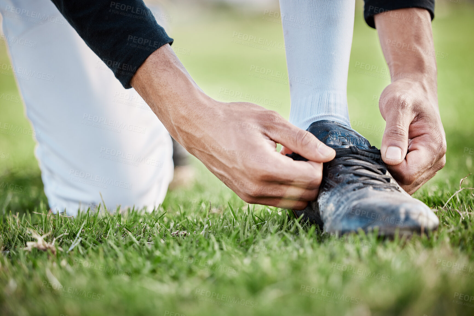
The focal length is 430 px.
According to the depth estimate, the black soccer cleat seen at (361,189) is 0.496 metres from the camera.
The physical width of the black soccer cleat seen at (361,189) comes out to 0.105 metres.
